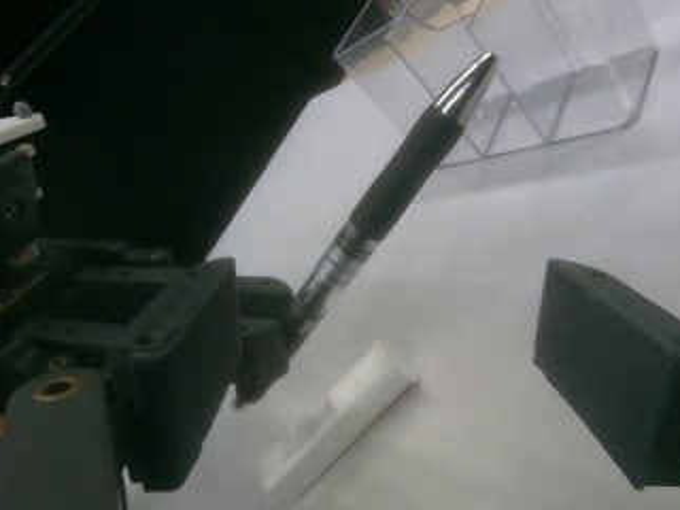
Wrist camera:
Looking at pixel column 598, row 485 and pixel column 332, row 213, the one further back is pixel column 332, row 213.
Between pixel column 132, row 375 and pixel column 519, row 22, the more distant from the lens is pixel column 519, row 22.
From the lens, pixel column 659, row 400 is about 6 cm away.
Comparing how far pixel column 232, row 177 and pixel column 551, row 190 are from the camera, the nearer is pixel column 551, row 190.
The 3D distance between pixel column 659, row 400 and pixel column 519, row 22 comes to 18 cm.
